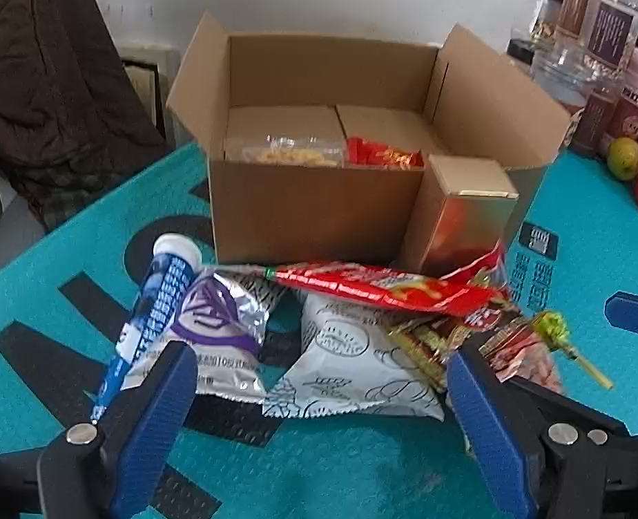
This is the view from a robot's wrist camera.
I need to know if the spot at (x=56, y=176) is closer than 160cm to the camera. True or false?
true
Which of the spot at (x=390, y=410) and the spot at (x=242, y=218) is at the front, depth-wise?
the spot at (x=390, y=410)
How much distance separates the camera from the spot at (x=453, y=345)?
18.8cm
